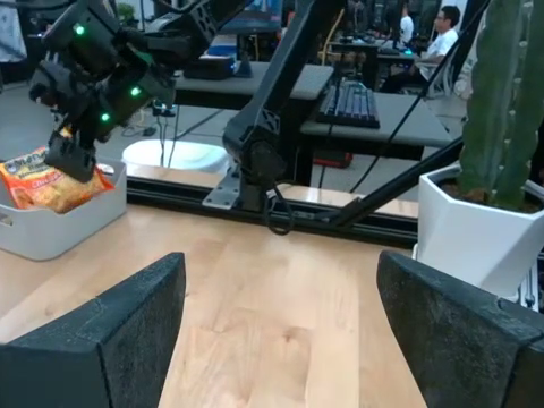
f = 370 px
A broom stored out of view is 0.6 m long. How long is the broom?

0.6 m

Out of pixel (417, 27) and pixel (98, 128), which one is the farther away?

Pixel (417, 27)

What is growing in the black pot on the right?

The pot is white, not black; it holds a cactus.

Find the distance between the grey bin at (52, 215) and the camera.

17.9 in

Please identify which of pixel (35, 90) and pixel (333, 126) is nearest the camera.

Pixel (35, 90)

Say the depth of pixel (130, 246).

20.3 in

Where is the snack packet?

The snack packet is in the grey bin on the left of the table.

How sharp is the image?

Somewhat soft and low-resolution.

